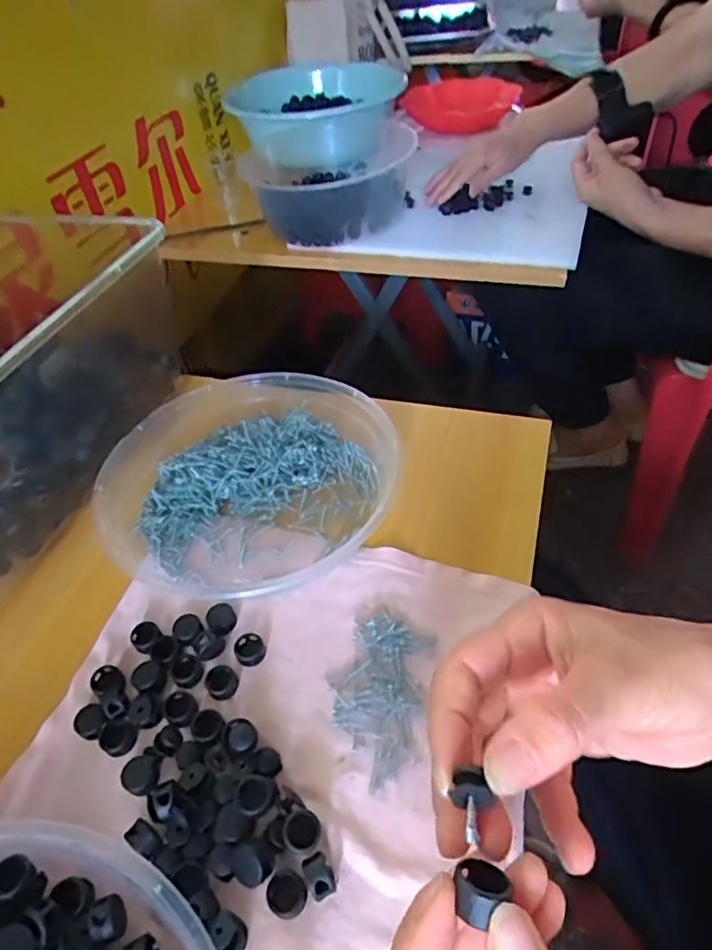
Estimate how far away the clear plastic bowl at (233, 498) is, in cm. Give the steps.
Endpoints: (94, 482), (398, 482)
Real span ~ 21.9 cm
Span in the image = 398 - 94 = 304 px
Focal length ~ 600 px
Depth = focal length * real span / span in the image = 600 * 21.9 / 304 = 43.2 cm
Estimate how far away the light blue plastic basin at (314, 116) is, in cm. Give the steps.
Endpoints: (222, 98), (405, 90)
Real span ~ 30.6 cm
Span in the image = sqrt((405 - 222)**2 + (98 - 90)**2) = 183 px
Depth = focal length * real span / span in the image = 600 * 30.6 / 183 = 100.3 cm
